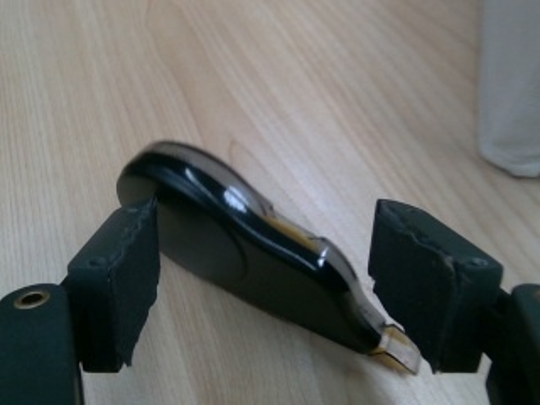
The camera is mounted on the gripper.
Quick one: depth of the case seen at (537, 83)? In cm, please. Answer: 11.7 cm
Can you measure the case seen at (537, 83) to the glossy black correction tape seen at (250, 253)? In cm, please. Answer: 10.2 cm
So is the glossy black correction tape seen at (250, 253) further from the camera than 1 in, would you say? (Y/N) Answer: Y
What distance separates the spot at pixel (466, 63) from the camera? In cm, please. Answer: 18.0 cm
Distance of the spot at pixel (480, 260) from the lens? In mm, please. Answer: 72 mm
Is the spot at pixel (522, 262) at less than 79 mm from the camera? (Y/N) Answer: N
